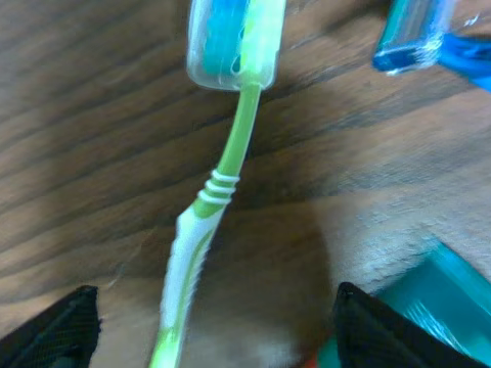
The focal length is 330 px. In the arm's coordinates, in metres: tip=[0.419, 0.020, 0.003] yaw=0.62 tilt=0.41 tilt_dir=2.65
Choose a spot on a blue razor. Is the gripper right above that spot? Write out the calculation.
Blue razor: at (483, 61)
Spot straight below the gripper: (214, 282)
Error right in the picture ≈ 0.069 m
Error up in the picture ≈ 0.066 m
Picture right, in the arm's axes = (cos(yaw), sin(yaw)) = (cos(0.62), sin(0.62)) = (0.814, 0.581)
Picture up, in the arm's axes = (-sin(yaw), cos(yaw)) = (-0.581, 0.814)
Move = error right × picture right + error up × picture up = 0.069 × (0.814, 0.581) + 0.066 × (-0.581, 0.814) = (0.018, 0.094) m
New position = tip + move = (0.419, 0.020) + (0.018, 0.094) = (0.437, 0.114) m
Length of the move = √(0.018² + 0.094²) = 0.096 m
Lined up (within 0.02 m)? 0.096 ≥ 0.02, so no
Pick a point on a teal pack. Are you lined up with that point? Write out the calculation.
Teal pack: at (452, 306)
Spot straight below the gripper: (214, 282)
Error right in the picture ≈ 0.067 m
Error up in the picture ≈ 0.003 m
Picture right, in the arm's axes = (cos(yaw), sin(yaw)) = (cos(0.62), sin(0.62)) = (0.814, 0.581)
Picture up, in the arm's axes = (-sin(yaw), cos(yaw)) = (-0.581, 0.814)
Move = error right × picture right + error up × picture up = 0.067 × (0.814, 0.581) + 0.003 × (-0.581, 0.814) = (0.053, 0.041) m
New position = tip + move = (0.419, 0.020) + (0.053, 0.041) = (0.472, 0.061) m
Length of the move = √(0.053² + 0.041²) = 0.067 m
Lined up (within 0.02 m)? 0.067 ≥ 0.02, so no
